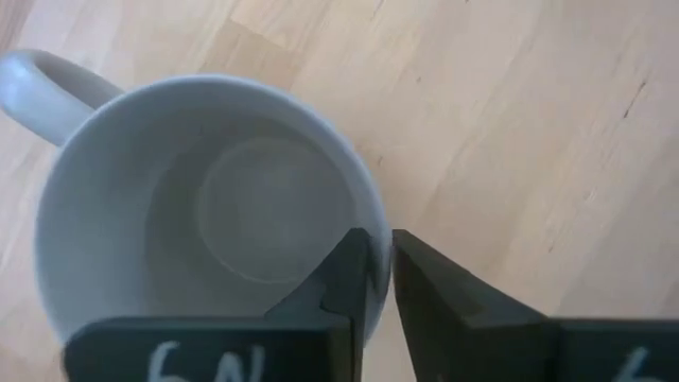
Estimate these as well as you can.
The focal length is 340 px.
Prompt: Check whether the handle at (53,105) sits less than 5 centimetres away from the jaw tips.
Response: no

